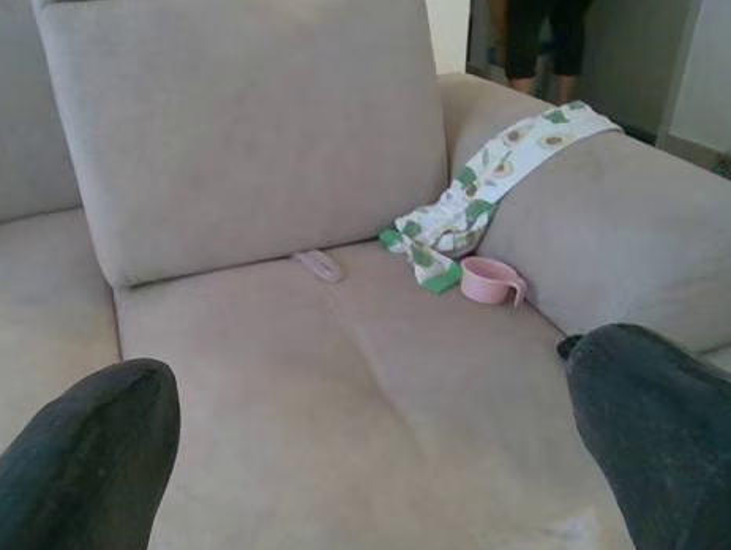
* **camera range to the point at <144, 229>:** 88 cm
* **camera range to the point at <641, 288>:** 77 cm
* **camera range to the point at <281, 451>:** 64 cm
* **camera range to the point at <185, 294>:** 88 cm
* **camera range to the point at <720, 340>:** 83 cm
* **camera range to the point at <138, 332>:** 82 cm
